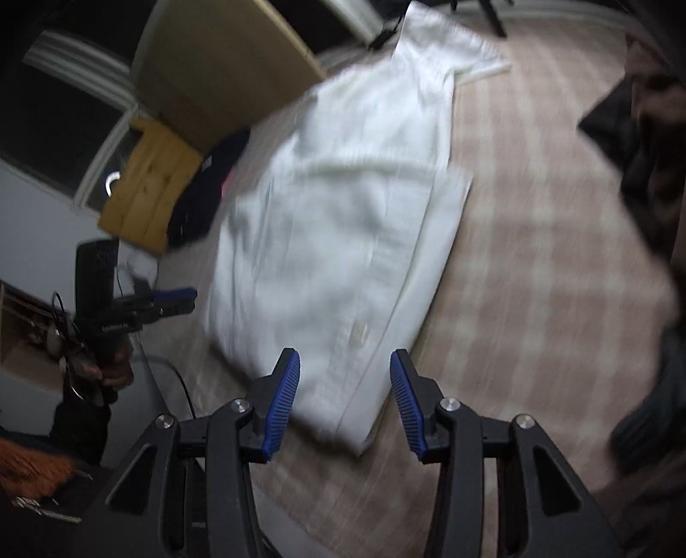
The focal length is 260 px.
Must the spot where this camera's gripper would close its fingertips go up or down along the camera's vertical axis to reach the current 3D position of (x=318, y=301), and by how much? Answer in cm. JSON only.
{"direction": "up", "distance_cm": 2.6}

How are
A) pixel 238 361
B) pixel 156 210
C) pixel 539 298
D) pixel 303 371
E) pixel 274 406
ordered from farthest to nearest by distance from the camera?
pixel 156 210
pixel 238 361
pixel 303 371
pixel 539 298
pixel 274 406

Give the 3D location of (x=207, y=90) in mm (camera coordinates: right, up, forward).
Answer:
(-328, 460, 435)

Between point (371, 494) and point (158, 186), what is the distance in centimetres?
97.1

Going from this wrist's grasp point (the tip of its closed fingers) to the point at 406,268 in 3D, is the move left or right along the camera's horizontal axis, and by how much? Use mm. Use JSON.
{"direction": "right", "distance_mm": 30}

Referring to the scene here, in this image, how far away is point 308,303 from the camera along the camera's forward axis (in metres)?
0.16

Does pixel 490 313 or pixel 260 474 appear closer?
pixel 490 313

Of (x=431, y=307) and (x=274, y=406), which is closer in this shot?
(x=274, y=406)

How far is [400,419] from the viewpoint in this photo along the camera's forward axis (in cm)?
13.0

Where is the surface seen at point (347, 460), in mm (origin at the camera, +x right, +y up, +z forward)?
(2, -110, 137)

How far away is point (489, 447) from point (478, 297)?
3.46 inches

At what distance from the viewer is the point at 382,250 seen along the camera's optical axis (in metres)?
0.14

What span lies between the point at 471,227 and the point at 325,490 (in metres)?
0.20

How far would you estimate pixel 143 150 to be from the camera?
2.033 ft

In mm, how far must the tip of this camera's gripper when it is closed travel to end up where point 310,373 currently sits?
27

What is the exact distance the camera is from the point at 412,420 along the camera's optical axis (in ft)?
0.24

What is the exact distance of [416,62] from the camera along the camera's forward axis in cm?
18.8

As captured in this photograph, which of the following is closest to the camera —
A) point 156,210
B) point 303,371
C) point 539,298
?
point 539,298

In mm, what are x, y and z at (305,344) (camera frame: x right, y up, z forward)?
(-23, -36, 151)

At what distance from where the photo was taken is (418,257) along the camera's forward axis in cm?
13.0

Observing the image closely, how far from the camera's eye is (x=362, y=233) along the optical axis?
152mm

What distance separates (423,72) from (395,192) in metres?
0.15

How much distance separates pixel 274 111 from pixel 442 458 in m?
0.63

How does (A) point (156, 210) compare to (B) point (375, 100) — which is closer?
(B) point (375, 100)

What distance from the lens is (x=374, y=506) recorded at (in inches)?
4.52

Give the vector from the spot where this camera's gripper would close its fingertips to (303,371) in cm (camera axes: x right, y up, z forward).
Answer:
(-2.5, -1.4, 1.6)

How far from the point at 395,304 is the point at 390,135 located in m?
0.13
